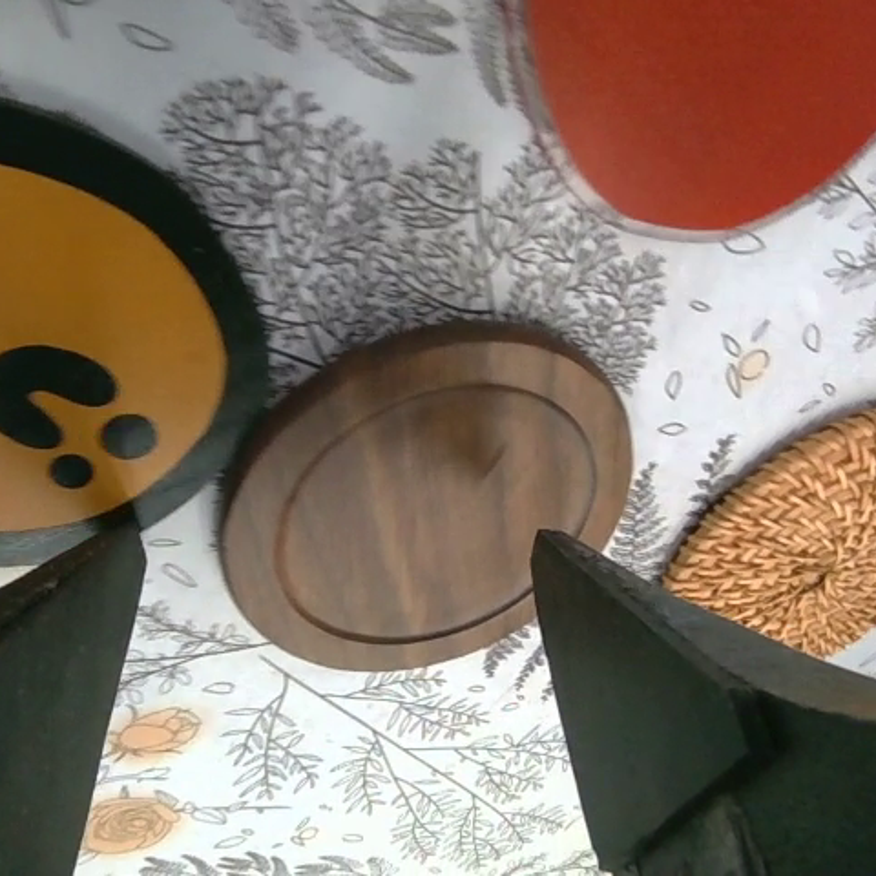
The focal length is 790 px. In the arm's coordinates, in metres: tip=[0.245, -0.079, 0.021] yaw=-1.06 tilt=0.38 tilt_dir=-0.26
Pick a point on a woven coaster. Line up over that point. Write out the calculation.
Woven coaster: at (822, 542)
Spot straight below the gripper: (322, 517)
Gap right in the picture: about 0.135 m
Gap up in the picture: about -0.037 m
Picture right, in the arm's axes = (cos(yaw), sin(yaw)) = (cos(-1.06), sin(-1.06)) = (0.489, -0.872)
Picture up, in the arm's axes = (-sin(yaw), cos(yaw)) = (0.872, 0.489)
Move = gap right * picture right + gap up * picture up = 0.135 * (0.489, -0.872) + (-0.037) * (0.872, 0.489) = (0.034, -0.136) m
Target = tip + move = (0.245, -0.079) + (0.034, -0.136) = (0.279, -0.215) m
Distance to move = sqrt(0.034^2 + (-0.136)^2) = 0.140 m
Already lined up (within 0.02 m)? 0.140 >= 0.02, so no
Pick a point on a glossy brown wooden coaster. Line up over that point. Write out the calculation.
Glossy brown wooden coaster: at (446, 448)
Spot straight below the gripper: (322, 517)
Gap right in the picture: about 0.025 m
Gap up in the picture: about 0.014 m
Picture right, in the arm's axes = (cos(yaw), sin(yaw)) = (cos(-1.06), sin(-1.06)) = (0.489, -0.872)
Picture up, in the arm's axes = (-sin(yaw), cos(yaw)) = (0.872, 0.489)
Move = gap right * picture right + gap up * picture up = 0.025 * (0.489, -0.872) + 0.014 * (0.872, 0.489) = (0.024, -0.015) m
Target = tip + move = (0.245, -0.079) + (0.024, -0.015) = (0.269, -0.094) m
Distance to move = sqrt(0.024^2 + (-0.015)^2) = 0.028 m
Already lined up (within 0.02 m)? 0.028 >= 0.02, so no
